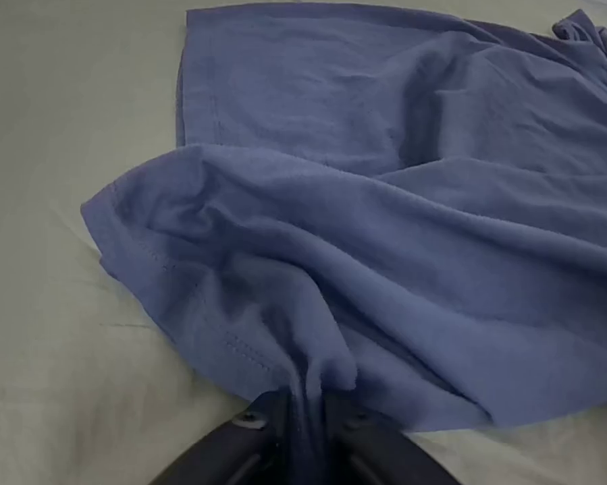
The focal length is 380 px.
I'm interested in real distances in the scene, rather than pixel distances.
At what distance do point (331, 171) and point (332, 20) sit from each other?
0.208m

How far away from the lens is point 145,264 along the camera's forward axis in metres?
0.137

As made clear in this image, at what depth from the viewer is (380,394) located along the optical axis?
11.7 cm

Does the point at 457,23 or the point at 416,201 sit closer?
the point at 416,201

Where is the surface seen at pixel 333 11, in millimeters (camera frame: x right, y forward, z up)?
(25, 283, 193)

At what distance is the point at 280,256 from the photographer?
5.31 inches

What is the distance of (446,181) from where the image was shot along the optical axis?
16.8 centimetres

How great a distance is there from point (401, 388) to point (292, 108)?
15.8 cm

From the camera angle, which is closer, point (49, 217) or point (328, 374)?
point (328, 374)

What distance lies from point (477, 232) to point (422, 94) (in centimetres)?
12.0

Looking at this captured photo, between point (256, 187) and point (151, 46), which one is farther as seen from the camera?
point (151, 46)

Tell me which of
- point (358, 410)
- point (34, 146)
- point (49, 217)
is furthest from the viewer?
point (34, 146)

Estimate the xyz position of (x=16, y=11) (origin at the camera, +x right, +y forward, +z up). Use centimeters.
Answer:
(-34.1, 31.4, 26.9)

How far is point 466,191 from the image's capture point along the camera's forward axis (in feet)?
0.547

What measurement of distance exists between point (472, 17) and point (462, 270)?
37.5 centimetres

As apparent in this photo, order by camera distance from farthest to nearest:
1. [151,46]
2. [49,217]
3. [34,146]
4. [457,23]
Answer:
[457,23] → [151,46] → [34,146] → [49,217]

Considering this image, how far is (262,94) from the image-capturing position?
21.4cm

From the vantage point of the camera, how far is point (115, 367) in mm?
123

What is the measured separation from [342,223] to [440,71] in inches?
6.93

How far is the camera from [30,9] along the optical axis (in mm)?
314

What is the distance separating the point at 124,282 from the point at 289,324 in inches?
2.60

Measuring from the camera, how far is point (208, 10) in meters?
0.277

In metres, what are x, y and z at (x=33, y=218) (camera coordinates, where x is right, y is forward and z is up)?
(-0.131, 0.156, 0.010)
